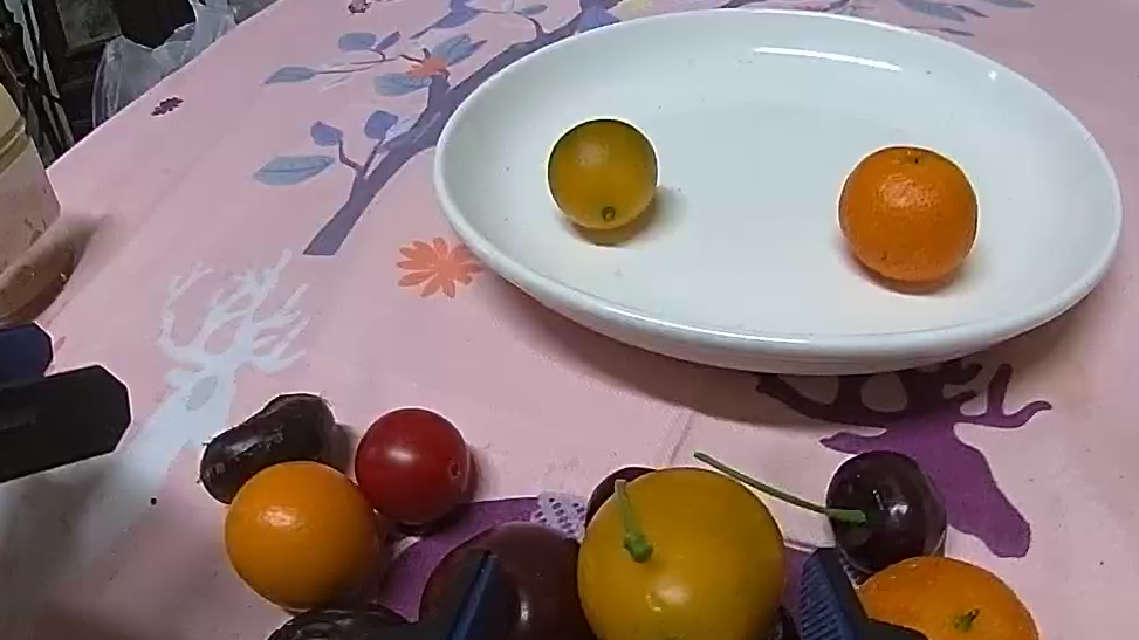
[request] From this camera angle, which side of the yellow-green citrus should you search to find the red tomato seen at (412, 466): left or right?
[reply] left
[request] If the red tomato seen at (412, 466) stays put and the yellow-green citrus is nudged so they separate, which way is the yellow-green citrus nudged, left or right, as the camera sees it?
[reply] right
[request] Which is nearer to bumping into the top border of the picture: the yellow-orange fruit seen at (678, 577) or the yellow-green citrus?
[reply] the yellow-green citrus
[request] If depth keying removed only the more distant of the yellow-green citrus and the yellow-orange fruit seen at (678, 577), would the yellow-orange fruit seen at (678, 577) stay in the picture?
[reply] yes
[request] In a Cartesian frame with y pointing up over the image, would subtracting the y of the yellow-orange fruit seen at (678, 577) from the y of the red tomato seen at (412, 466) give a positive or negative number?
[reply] positive
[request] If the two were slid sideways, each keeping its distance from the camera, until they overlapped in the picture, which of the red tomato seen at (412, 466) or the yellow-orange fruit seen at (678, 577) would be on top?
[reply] the yellow-orange fruit
